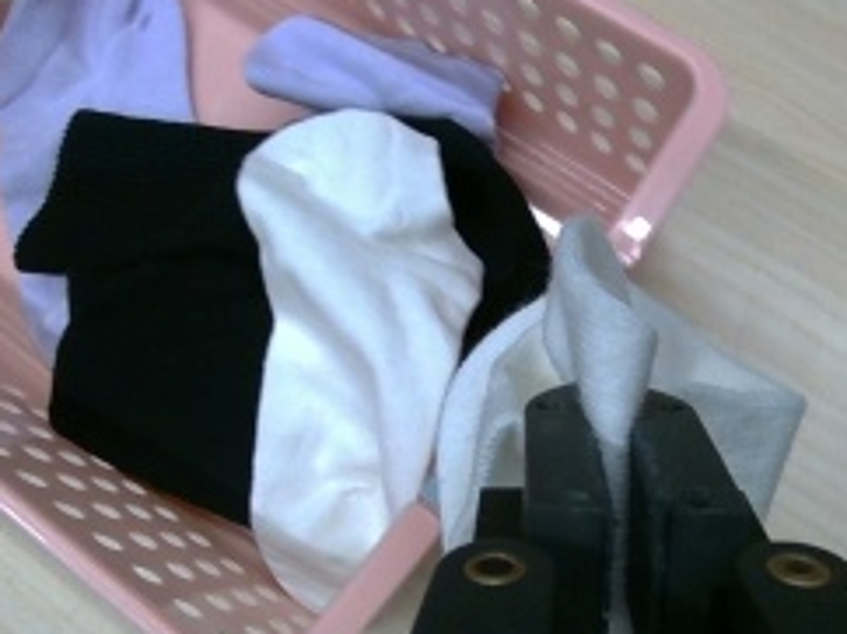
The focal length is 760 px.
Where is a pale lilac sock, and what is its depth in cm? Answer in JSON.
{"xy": [330, 68], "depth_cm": 28.1}
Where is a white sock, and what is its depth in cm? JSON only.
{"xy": [372, 271], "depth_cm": 24.2}
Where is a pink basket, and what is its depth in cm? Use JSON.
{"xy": [614, 99], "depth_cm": 24.7}
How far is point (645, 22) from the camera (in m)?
0.215
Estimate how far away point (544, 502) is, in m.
0.080
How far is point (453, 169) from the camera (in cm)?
26.5
